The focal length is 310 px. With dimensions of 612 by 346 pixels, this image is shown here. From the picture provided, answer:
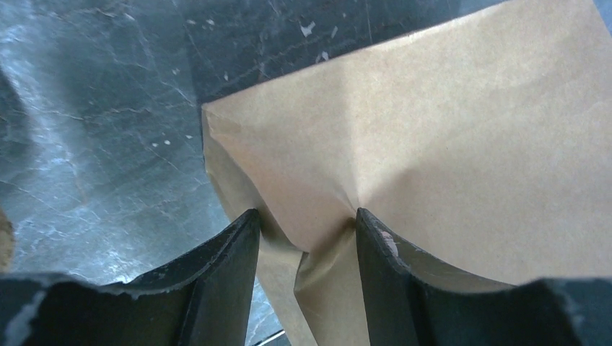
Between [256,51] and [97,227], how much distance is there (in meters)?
0.154

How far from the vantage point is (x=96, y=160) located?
7.09 inches

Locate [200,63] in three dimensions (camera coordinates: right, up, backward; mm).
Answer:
(-66, 66, -184)

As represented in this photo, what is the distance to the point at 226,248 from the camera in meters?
0.094

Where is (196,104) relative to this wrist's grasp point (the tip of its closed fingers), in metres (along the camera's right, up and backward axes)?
(-0.070, 0.062, -0.046)

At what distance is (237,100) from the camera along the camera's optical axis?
0.193 m

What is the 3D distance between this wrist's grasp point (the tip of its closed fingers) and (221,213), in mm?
123

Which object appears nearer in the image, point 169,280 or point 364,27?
point 169,280

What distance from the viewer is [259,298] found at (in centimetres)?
33.8

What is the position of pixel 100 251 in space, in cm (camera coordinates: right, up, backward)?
(-14.3, -5.3, -21.0)

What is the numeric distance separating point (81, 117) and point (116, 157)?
0.029 metres

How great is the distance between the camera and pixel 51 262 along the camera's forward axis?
196 mm

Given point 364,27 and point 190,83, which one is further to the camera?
point 364,27

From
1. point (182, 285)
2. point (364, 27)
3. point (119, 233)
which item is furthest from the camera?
point (364, 27)

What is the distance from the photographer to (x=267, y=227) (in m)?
0.149

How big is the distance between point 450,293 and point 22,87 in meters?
0.197

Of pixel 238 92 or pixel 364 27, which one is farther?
pixel 364 27

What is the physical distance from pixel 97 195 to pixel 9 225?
60 mm

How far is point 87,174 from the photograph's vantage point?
0.595 feet

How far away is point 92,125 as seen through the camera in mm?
170

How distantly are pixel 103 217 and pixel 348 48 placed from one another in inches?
8.13

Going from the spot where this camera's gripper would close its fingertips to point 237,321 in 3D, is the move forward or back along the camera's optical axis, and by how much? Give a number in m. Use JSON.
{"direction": "back", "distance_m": 0.051}

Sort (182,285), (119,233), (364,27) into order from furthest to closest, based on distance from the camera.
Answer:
1. (364,27)
2. (119,233)
3. (182,285)

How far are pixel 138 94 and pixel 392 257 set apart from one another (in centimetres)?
16.4

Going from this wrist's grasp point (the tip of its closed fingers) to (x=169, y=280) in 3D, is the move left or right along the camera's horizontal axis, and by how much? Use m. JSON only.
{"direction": "left", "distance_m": 0.029}

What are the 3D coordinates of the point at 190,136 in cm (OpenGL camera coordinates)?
(-7.9, 2.4, -20.4)

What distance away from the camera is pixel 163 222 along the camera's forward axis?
22.5cm
